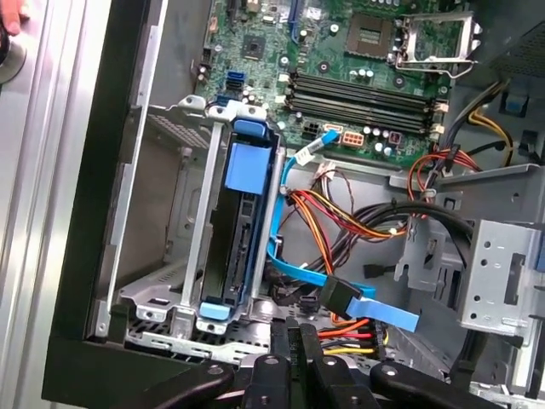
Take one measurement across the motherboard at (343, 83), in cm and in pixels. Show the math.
True span ≈ 24.7 cm
Edge pixels: (197, 83), (449, 83)
Span in pixels = 449 − 197 = 252 px
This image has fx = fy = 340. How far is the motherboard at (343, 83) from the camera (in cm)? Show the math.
Depth = focal length × true span ÷ span in pixels = 340 × 24.7 ÷ 252 = 33.3 cm
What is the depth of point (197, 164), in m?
0.345
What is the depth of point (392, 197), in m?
0.341
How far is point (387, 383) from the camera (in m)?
0.102
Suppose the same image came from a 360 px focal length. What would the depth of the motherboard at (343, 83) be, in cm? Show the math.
Depth = focal length × true span ÷ span in pixels = 360 × 24.7 ÷ 252 = 35.3 cm
